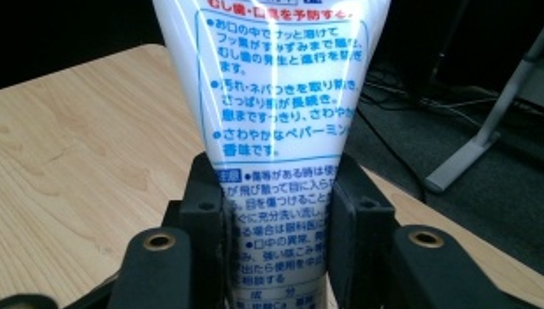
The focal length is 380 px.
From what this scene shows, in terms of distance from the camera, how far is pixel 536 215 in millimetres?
1237

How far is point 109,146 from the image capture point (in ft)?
1.216

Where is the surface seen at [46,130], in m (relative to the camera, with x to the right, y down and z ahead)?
(-0.234, -0.025, 0.377)

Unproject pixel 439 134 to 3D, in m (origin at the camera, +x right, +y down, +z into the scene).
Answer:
(0.641, -0.078, 1.522)

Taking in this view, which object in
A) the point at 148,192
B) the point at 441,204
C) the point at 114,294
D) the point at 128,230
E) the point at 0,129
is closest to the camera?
the point at 114,294

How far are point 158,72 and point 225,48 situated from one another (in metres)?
0.440

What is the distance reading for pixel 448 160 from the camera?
53.56 inches

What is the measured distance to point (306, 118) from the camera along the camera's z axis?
0.270 ft

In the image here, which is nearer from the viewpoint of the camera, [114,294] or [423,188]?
[114,294]

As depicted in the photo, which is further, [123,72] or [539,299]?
[123,72]

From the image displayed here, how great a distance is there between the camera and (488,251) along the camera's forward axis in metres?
0.333

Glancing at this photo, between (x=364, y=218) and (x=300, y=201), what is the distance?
0.58 inches

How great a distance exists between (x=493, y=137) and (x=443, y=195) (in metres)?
0.398

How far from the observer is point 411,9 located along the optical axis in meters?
1.624

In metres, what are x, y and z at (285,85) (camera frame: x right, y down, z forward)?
(0.003, -0.015, 0.081)

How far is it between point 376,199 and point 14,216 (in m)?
0.320

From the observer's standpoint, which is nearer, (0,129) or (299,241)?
(299,241)

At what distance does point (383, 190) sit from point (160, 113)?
24.9 cm

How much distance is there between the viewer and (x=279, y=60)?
3.14 inches

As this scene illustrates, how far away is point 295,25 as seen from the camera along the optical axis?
0.079 metres

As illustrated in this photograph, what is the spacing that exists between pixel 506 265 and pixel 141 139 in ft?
1.136

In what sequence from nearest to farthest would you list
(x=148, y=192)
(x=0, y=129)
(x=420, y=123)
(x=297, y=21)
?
1. (x=297, y=21)
2. (x=148, y=192)
3. (x=0, y=129)
4. (x=420, y=123)

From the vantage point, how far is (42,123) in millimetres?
386
